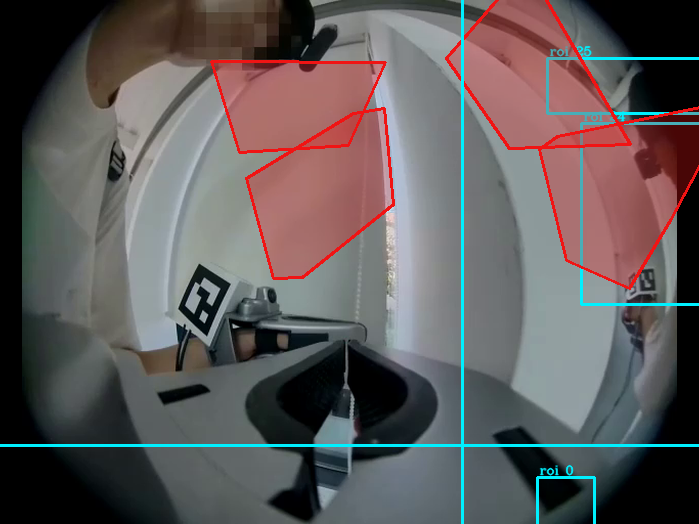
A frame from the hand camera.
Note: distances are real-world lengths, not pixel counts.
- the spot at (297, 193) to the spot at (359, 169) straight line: 12.8 centimeters
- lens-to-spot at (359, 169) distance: 26.1 centimeters
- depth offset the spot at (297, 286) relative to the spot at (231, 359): 17.0 centimeters
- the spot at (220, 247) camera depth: 31.0 centimeters
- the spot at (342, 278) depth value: 25.0 centimeters
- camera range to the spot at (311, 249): 26.7 centimeters
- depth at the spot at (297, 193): 28.3 centimeters
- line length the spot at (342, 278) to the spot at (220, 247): 31.6 centimeters
